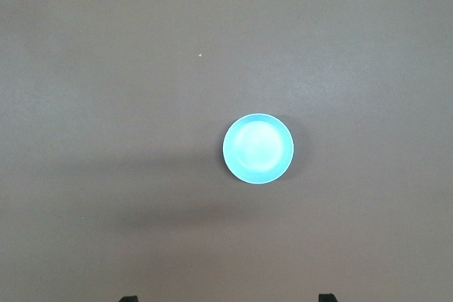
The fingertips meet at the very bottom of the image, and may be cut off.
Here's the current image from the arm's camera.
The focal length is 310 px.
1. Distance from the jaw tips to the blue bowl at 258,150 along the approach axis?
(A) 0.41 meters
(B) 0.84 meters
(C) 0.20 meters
A
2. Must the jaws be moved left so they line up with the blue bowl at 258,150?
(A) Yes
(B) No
B
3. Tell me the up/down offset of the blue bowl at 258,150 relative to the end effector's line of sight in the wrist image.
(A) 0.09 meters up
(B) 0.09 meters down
A
